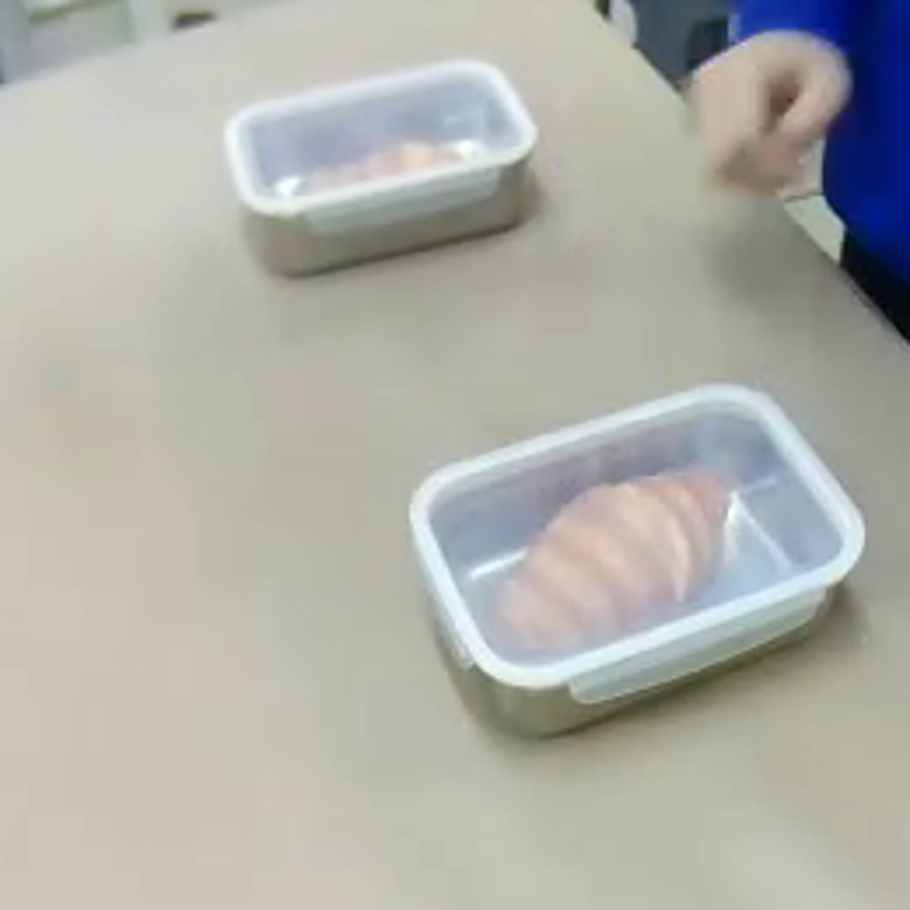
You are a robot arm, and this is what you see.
Work out how long the container at column 792, row 533 is.
[A] 37.2 centimeters [B] 10.5 centimeters [C] 19.7 centimeters
Answer: C
Depth of the container at column 792, row 533 from the viewer?
[A] 61.6 centimeters [B] 114.7 centimeters
Answer: A
